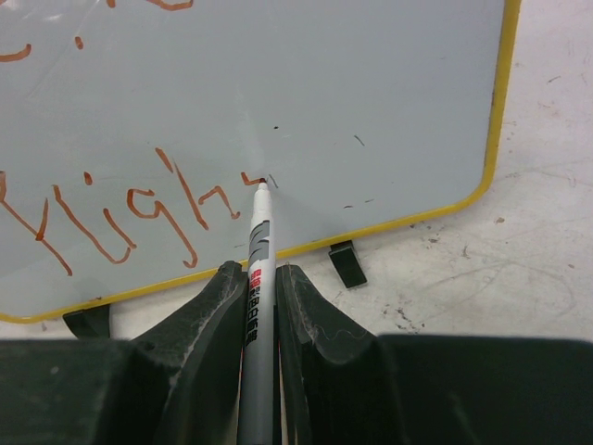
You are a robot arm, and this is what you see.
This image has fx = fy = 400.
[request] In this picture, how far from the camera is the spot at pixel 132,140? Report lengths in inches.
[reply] 6.7
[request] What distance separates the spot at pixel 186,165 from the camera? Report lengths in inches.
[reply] 7.2
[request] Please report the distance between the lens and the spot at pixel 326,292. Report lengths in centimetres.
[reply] 24.0
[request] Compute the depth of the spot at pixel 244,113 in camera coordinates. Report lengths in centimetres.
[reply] 17.0
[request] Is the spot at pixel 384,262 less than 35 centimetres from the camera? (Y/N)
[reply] Y
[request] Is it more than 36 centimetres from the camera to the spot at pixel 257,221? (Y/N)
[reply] N
